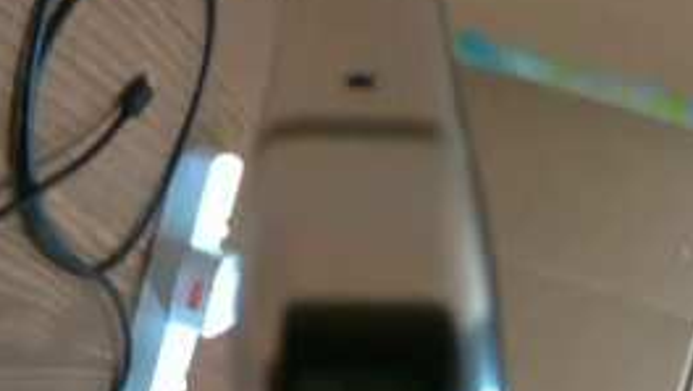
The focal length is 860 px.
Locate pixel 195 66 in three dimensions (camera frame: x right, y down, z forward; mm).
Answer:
(-88, -75, 503)

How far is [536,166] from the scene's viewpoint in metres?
0.982

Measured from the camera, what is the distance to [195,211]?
20.13 inches

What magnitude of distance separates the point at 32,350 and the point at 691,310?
735 mm

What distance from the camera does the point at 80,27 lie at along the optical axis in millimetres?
376

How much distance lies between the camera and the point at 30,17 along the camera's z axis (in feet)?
1.119

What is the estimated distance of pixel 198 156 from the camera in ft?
1.700

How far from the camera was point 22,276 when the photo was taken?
388 mm

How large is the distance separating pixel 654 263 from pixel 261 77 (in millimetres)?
541

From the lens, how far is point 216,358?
27.65 inches

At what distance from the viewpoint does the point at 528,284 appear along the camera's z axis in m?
0.948

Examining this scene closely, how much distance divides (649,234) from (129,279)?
25.44 inches

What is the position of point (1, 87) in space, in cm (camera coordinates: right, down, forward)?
(-13.3, -4.1, 33.5)

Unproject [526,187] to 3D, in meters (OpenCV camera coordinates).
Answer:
(0.207, -0.009, 0.977)

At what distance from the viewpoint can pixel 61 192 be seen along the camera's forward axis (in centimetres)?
40.0
